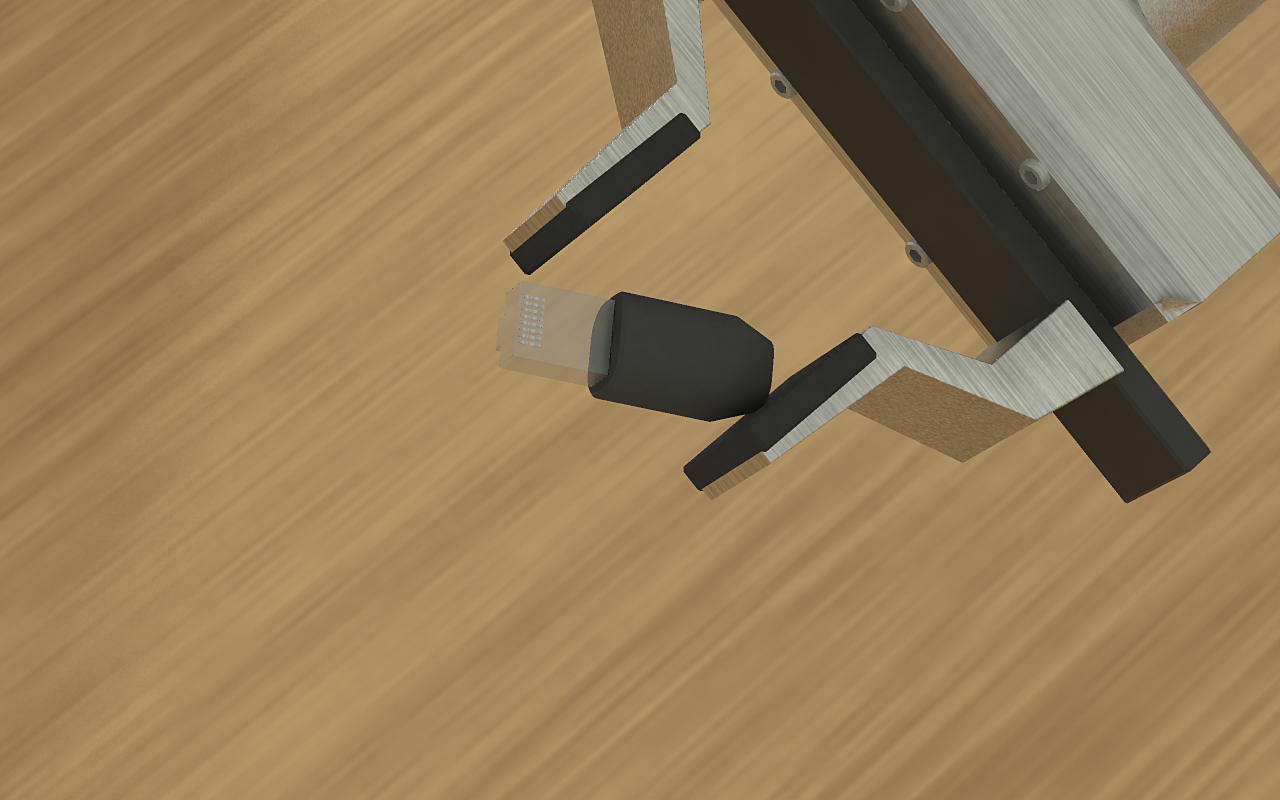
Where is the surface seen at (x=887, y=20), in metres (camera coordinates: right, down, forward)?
(0.037, -0.057, 0.661)

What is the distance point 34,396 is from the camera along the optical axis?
0.779 m

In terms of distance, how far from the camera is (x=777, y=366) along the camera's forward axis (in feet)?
2.554

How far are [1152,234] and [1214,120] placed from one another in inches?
0.88

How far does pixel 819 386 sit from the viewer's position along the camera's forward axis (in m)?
0.641

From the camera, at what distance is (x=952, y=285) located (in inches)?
26.77

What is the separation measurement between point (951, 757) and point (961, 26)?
13.1 centimetres

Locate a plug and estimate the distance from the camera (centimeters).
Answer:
[637, 350], 63.8 centimeters

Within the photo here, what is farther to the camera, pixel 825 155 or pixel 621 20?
pixel 825 155

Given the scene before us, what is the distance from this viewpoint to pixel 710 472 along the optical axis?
65.1cm

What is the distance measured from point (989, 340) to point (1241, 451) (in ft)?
0.281

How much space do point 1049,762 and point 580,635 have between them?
8.2cm

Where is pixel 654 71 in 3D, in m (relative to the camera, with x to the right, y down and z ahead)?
(0.002, -0.049, 0.655)

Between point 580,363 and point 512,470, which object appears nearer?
point 580,363

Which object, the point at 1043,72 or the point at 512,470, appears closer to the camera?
the point at 1043,72

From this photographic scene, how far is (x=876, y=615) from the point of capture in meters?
0.738

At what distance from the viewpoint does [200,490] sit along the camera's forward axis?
2.501 feet

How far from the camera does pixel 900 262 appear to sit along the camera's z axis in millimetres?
795
